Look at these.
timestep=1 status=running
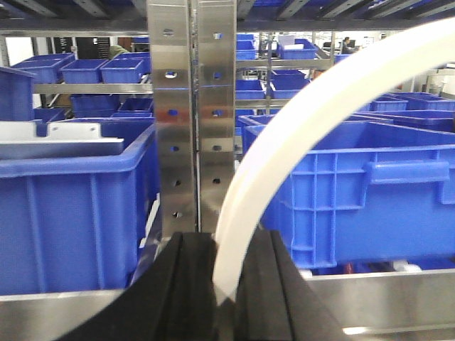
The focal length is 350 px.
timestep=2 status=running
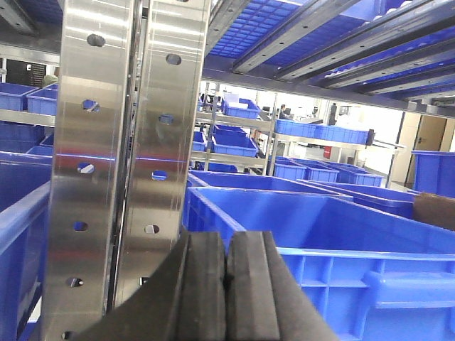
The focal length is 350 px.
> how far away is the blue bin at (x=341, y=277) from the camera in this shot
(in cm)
32.7 cm
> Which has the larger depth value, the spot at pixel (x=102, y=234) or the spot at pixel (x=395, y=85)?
the spot at pixel (x=395, y=85)
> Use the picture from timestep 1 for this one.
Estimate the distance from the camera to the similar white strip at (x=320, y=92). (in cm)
8.5 cm
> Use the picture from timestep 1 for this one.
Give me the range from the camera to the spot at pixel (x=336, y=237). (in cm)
48.1 cm
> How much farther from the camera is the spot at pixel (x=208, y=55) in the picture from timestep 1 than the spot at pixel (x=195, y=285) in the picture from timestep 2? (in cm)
34.6 cm
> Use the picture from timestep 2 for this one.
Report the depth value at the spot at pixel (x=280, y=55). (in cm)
94.0 cm
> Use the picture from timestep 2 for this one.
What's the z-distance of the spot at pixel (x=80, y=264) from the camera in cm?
28.7 cm
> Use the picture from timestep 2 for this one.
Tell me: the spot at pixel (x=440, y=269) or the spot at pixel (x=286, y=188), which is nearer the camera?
the spot at pixel (x=440, y=269)
